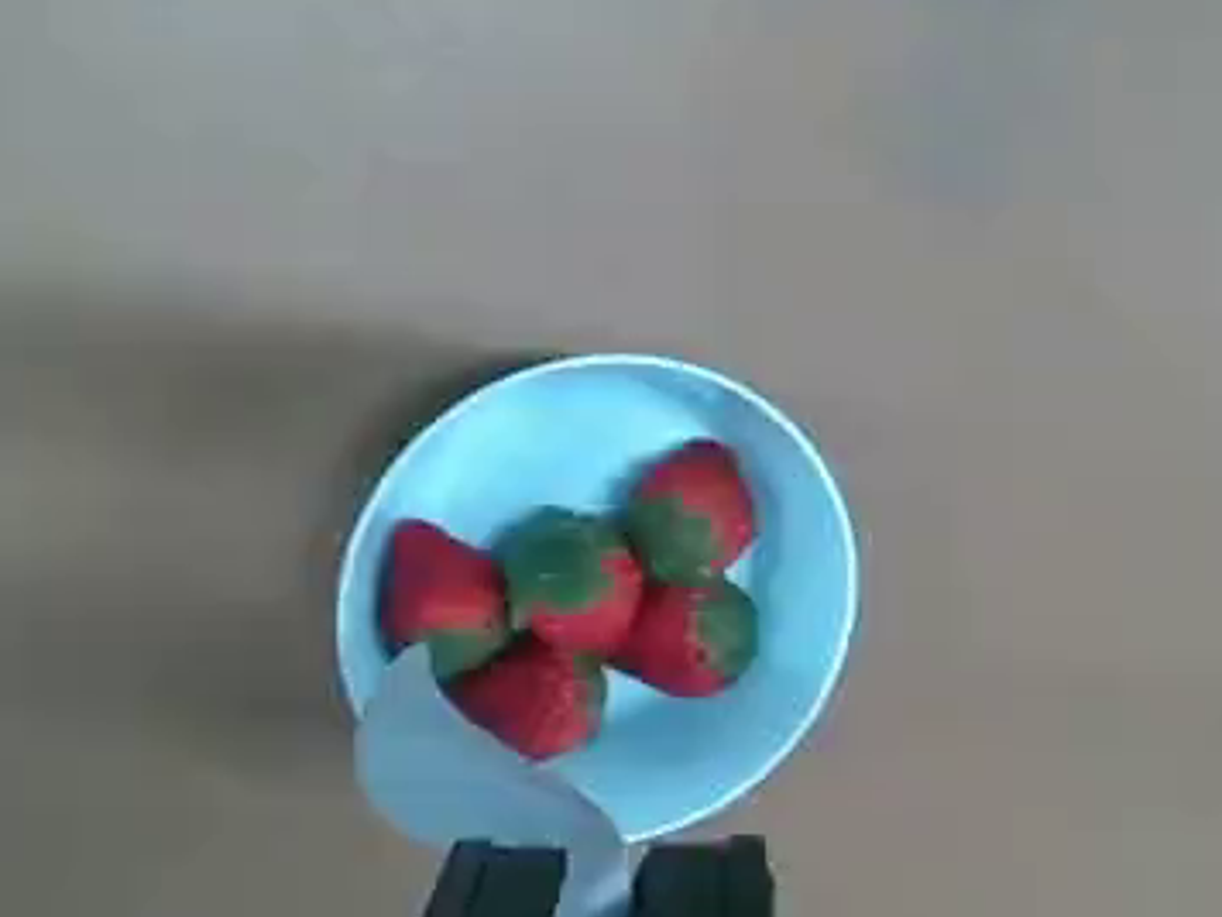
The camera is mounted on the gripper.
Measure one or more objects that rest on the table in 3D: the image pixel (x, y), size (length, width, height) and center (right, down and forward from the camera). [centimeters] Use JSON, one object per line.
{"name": "light blue bowl", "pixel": [574, 431], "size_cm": [11.5, 10.4, 4.5], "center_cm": [0.0, 2.5, 32.4]}

